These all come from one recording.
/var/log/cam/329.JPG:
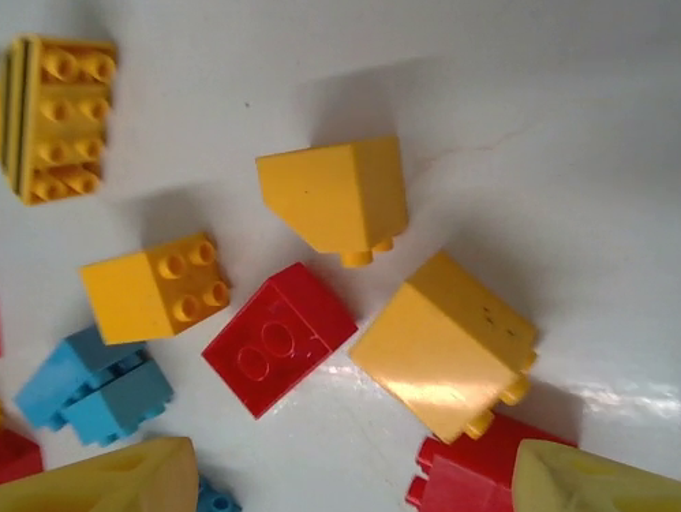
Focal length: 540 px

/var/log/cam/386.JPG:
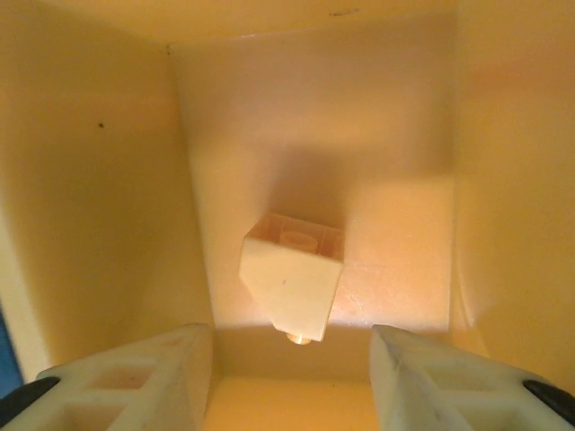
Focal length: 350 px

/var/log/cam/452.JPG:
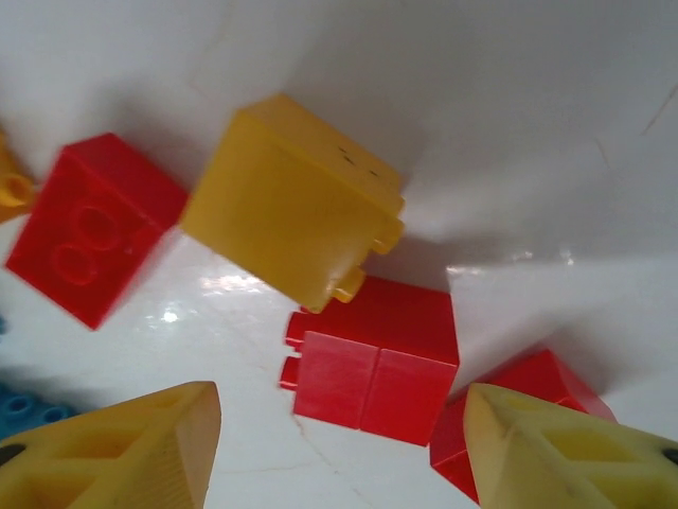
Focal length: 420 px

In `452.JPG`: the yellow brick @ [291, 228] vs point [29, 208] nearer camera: The yellow brick @ [291, 228].
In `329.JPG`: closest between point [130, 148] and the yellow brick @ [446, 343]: The yellow brick @ [446, 343].
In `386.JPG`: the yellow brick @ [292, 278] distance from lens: 10.8cm.
